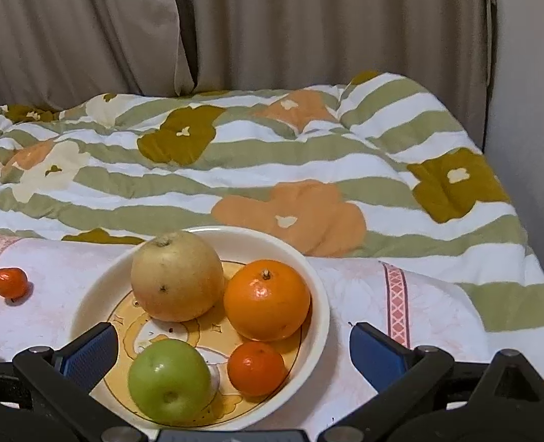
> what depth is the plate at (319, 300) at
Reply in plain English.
In camera coordinates, the plate at (319, 300) has a depth of 26.2 cm.
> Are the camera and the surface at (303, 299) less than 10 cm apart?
no
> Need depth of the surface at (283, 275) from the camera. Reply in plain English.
Relative to the camera, the surface at (283, 275) sits at a depth of 25.8 cm.
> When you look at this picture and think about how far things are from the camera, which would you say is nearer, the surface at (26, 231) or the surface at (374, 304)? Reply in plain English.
In this photo, of the surface at (26, 231) and the surface at (374, 304), the one closer to the camera is the surface at (374, 304).
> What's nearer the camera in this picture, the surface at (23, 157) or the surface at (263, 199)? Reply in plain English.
Between the surface at (23, 157) and the surface at (263, 199), the lens is nearest to the surface at (263, 199).
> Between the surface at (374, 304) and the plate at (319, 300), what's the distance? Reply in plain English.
As the crow flies, the surface at (374, 304) to the plate at (319, 300) is 6.1 cm.
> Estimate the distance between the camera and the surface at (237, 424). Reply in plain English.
Looking through the camera, the surface at (237, 424) is about 19.1 cm away.
